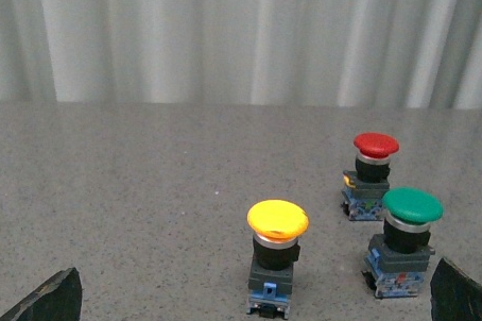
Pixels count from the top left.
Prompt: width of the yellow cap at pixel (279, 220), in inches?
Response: approx. 1.5 inches

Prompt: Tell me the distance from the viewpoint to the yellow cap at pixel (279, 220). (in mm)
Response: approx. 265 millimeters

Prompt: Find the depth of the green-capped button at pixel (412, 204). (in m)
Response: approx. 0.279 meters

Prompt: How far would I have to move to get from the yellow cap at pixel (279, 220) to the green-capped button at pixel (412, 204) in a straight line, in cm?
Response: approx. 9.2 centimeters

